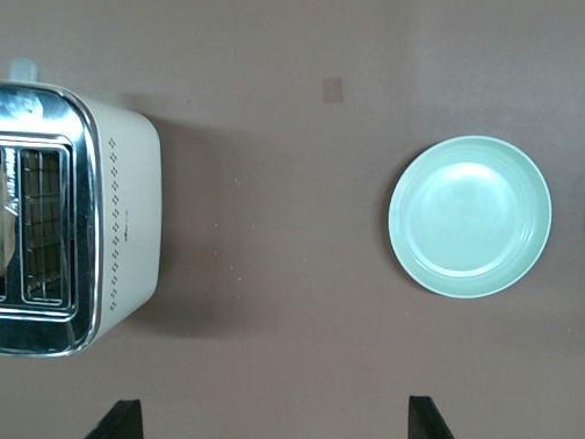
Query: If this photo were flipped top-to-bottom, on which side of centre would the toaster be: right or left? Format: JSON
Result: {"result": "left"}
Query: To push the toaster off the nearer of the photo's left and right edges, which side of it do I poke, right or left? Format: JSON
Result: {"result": "right"}
